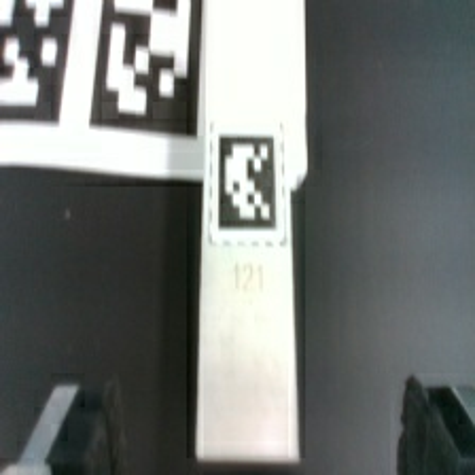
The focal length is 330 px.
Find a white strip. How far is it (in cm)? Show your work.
Pixel: (79, 77)
Edges: (68, 62), (93, 65)
Size in pixels = sqrt((93 - 68)^2 + (65 - 62)^2) = 25 px
Actual size ≈ 1.2 cm
Distance = focal length * actual size / size in pixels = 330 * 1.2 / 25 = 15.8 cm
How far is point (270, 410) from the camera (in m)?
0.103
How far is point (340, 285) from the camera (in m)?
0.142
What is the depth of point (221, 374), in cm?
10.4
